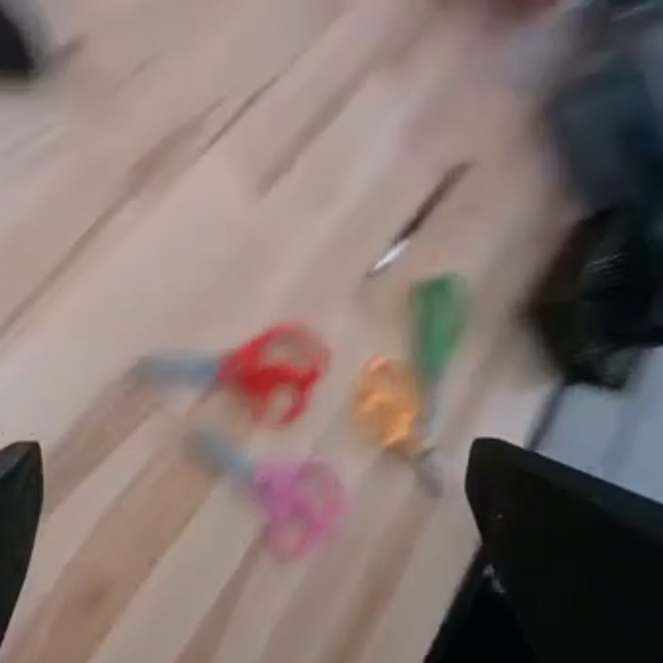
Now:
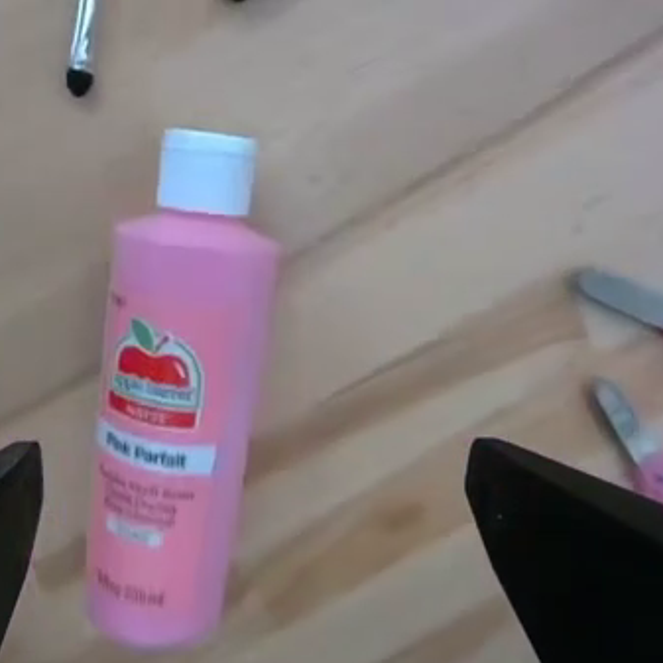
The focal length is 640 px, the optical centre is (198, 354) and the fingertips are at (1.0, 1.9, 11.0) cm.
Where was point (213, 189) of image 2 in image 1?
out of view
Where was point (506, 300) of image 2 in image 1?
[99, 397]
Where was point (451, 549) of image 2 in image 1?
[154, 590]
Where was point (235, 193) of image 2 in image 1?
out of view
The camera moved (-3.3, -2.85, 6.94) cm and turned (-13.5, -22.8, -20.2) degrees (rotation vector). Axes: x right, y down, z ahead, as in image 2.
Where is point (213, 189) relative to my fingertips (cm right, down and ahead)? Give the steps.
Match in image 1: out of view, so can't triangulate
Depth by eye ≈ 18.1 cm
Right of the camera = (x - centre x) * depth / focal length = (213 - 198) * 18.1 / 640 = 0.4 cm
Down from the camera = (y - centre y) * depth / focal length = (189 - 354) * 18.1 / 640 = -4.7 cm
Offset = (right, down, depth) - fingertips = (0.4, -4.7, 18.1) - (1.0, 1.9, 11.0) = (-0.6, -6.6, 7.1) cm
Between the fingers? no
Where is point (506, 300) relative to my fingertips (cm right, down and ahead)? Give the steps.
Match in image 1: (99, 397)
Lens distortion: small
With the camera's turn undone = (99, 397) rotated by (13.5, 22.8, 20.2) degrees = (372, 254)
Disparity in x = 372 - 506 = -134 px
Pixels from centre = 372 - 198 = 174 px
Depth = (focal length * move right - pixels from centre * move ahead) / disparity = (640 * (-3.3) - 174 * 6.94) / (-134) = (-2112 - 1207.56) / (-134) = -3319.56 / (-134) = 24.8 cm
Right of the camera = (x - centre x) * depth / focal length = (506 - 198) * 24.8 / 640 = 11.9 cm
Down from the camera = (y - centre y) * depth / focal length = (300 - 354) * 24.8 / 640 = -2.1 cm
Offset = (right, down, depth) - fingertips = (11.9, -2.1, 24.8) - (1.0, 1.9, 11.0) = (10.9, -4.0, 13.8) cm
Between the fingers? no
